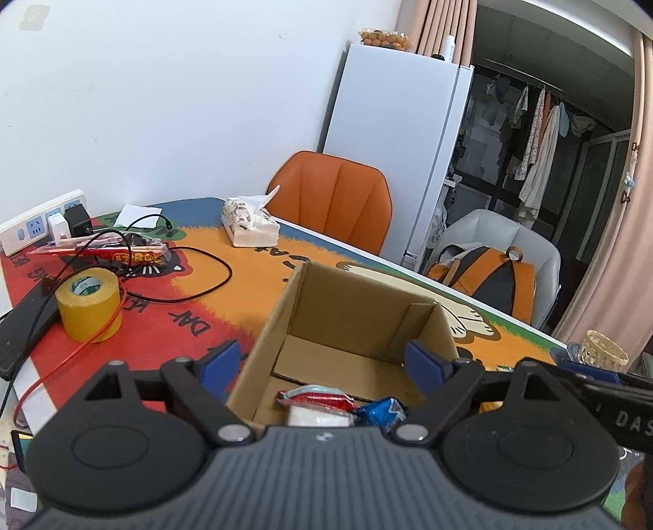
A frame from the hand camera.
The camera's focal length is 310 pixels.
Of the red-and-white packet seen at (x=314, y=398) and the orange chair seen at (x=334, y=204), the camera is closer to the red-and-white packet.
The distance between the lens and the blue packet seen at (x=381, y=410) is 246 millimetres.
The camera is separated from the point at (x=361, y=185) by 1155 millimetres.
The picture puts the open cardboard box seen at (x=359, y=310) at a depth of 330 millimetres.
